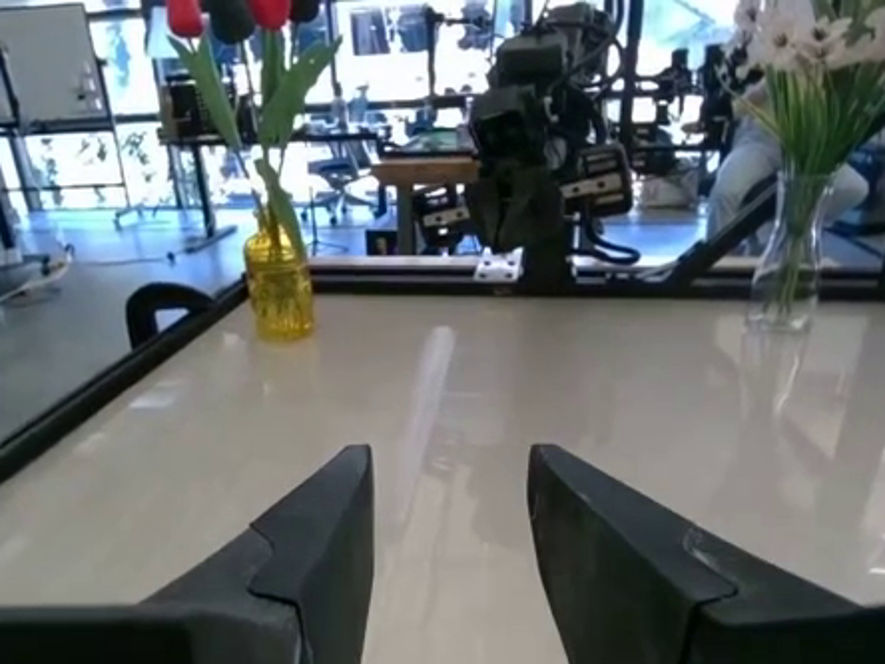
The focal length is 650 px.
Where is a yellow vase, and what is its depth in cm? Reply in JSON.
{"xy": [280, 288], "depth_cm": 64.0}
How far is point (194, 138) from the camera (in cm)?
402.6
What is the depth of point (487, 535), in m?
0.36
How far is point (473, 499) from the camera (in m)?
0.40
